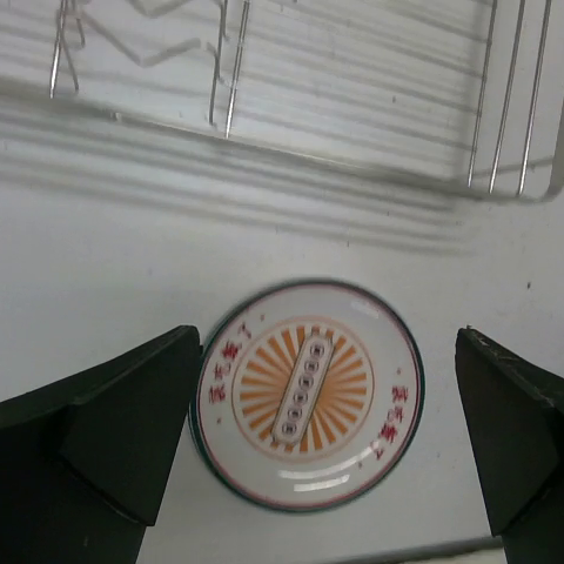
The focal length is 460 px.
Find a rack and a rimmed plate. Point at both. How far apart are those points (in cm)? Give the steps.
Rack: pixel (371, 91), depth ≈ 36.8 cm
Rimmed plate: pixel (307, 405), depth ≈ 36.3 cm
Offset across the image ≈ 25.6 cm
Depth offset = 36.8 - 36.3 = 0.5 cm
Straight-line distance = √(offset across the image² + depth offset²) = √(25.6² + 0.5²) = 25.6 cm
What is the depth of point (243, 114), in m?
0.341
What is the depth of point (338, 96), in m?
0.361
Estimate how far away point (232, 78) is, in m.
0.337
